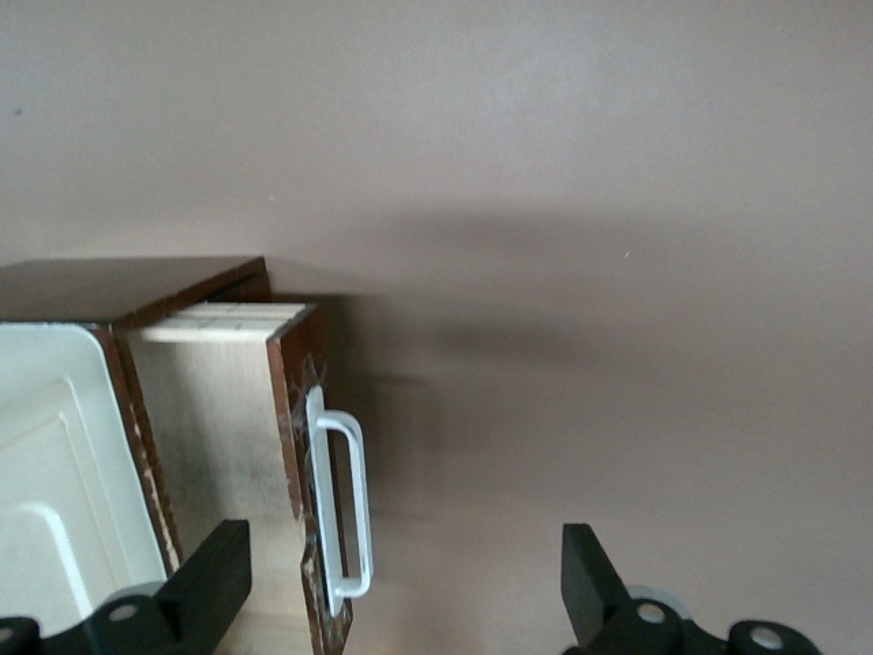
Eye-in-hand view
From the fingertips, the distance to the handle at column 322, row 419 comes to 238 millimeters.
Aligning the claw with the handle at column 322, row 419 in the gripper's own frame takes 74 millimeters left and 47 millimeters down.
